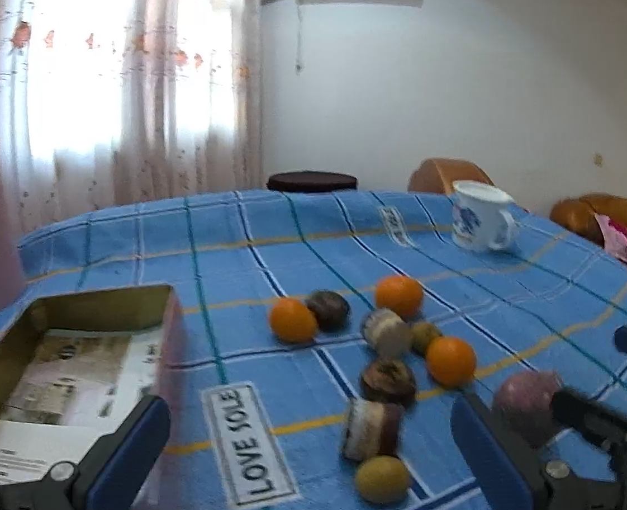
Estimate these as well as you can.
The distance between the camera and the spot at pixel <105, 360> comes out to 23cm.
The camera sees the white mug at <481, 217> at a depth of 48cm.
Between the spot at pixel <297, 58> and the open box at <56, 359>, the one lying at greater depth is the spot at pixel <297, 58>.
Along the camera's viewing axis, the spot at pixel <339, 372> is 24cm out.
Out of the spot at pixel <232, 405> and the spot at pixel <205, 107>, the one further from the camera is the spot at pixel <205, 107>.
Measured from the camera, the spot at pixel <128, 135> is 125cm away.
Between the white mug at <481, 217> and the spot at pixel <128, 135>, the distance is 137cm.
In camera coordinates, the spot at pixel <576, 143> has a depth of 210cm.
